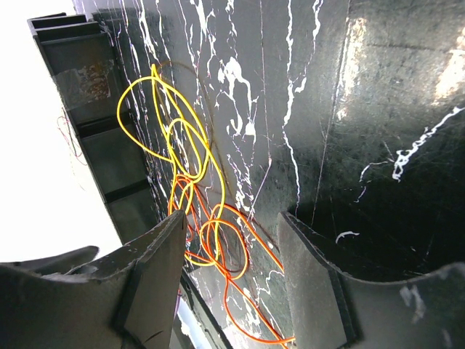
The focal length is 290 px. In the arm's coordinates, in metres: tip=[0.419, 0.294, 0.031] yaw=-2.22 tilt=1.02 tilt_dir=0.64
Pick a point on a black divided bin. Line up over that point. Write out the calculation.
Black divided bin: pixel (76, 51)
Going straight down, the gripper lands at: (266, 199)
Error right in the image ~ -0.305 m
Error up in the image ~ 0.030 m
Image right, in the arm's axes = (cos(yaw), sin(yaw)) = (cos(-2.22), sin(-2.22)) = (-0.605, -0.797)
Image up, in the arm's axes = (-sin(yaw), cos(yaw)) = (0.797, -0.605)
Move = error right * image right + error up * image up = -0.305 * (-0.605, -0.797) + 0.030 * (0.797, -0.605) = (0.208, 0.225) m
New position = tip + move = (0.419, 0.294) + (0.208, 0.225) = (0.627, 0.519) m
Length of the move = sqrt(0.208**2 + 0.225**2) = 0.306 m
Lined up before the move (within 0.02 m)? 0.306 >= 0.02, so no
